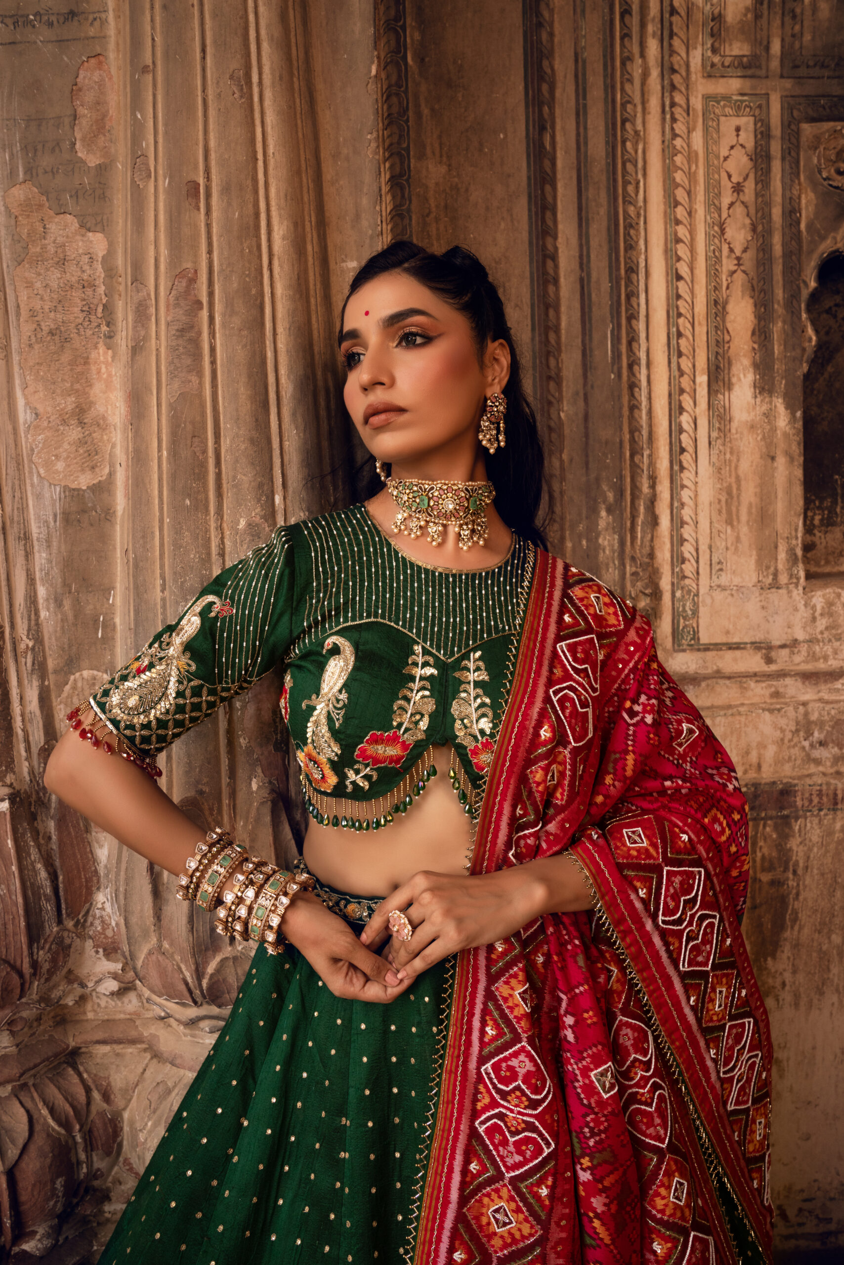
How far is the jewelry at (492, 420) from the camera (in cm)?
86.5
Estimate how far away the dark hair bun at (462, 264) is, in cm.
92.5
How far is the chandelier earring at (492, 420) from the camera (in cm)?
86.5
